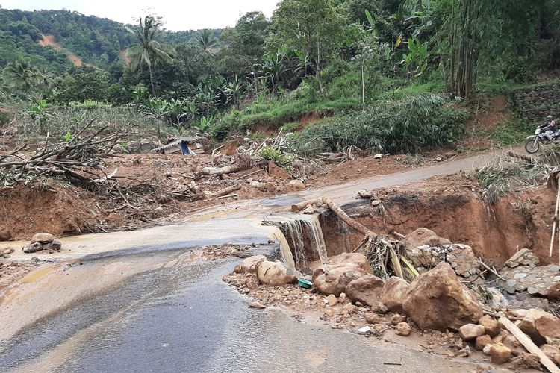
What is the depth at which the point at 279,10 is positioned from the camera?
65.9 ft

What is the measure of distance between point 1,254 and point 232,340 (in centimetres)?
542

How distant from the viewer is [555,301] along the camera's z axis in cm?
657

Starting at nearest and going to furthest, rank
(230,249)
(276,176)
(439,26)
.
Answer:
(230,249) < (276,176) < (439,26)

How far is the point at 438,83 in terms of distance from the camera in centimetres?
2122

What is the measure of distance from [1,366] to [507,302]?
711cm

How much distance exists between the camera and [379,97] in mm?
21453

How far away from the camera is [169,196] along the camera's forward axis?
1181 centimetres

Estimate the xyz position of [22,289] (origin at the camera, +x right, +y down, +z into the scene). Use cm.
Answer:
(-367, 146, 571)

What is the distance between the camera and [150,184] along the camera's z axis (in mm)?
11883

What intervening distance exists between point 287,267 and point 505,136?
47.1ft

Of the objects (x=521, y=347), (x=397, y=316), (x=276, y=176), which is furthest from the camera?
(x=276, y=176)

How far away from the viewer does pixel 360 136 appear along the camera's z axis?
16.8 metres

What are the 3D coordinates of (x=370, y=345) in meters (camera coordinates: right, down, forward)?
(0.82, 1.44, 3.63)

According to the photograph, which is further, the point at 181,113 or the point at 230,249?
the point at 181,113

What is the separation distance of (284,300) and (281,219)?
4226 mm

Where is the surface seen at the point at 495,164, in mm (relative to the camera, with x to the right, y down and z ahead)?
(5365, -549, 9992)

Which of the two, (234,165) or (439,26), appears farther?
(439,26)

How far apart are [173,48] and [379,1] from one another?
22.5 metres

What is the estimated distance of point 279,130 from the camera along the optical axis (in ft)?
77.9

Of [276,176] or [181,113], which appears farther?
[181,113]

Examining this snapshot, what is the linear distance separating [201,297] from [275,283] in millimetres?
929

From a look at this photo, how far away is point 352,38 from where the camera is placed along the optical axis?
25656mm
